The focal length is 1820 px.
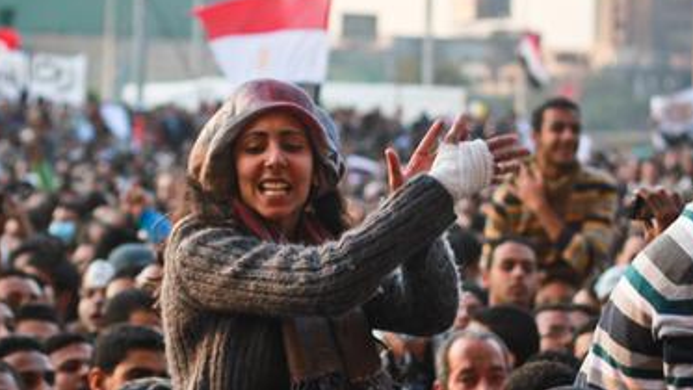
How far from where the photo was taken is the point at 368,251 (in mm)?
3833

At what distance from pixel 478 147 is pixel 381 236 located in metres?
0.32

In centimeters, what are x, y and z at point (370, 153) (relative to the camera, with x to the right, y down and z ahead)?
(42, -73, 3199)

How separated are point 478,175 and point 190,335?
732 millimetres

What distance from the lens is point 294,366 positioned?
13.0 feet

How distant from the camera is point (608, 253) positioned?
9.99 metres

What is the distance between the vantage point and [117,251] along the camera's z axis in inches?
428

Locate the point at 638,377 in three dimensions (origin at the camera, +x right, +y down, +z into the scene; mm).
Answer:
(659, 413, 4107)

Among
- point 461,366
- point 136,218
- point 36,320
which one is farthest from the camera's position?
point 136,218

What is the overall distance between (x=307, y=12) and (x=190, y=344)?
833 cm

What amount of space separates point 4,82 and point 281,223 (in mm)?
26623

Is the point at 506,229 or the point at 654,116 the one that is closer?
the point at 506,229

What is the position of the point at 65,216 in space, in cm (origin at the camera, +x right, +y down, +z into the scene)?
(-247, 19, 1602)

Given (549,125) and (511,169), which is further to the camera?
(549,125)

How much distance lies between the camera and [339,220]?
171 inches

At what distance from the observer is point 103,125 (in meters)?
35.7

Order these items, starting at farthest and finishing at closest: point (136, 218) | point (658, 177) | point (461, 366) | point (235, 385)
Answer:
point (658, 177) > point (136, 218) > point (461, 366) > point (235, 385)

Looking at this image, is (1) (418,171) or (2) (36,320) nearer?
(1) (418,171)

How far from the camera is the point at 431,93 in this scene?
47.4 meters

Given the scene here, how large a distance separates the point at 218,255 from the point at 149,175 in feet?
75.2

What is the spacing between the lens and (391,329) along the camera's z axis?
4189mm

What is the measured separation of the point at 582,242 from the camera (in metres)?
9.77

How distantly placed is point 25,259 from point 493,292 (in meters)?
3.51
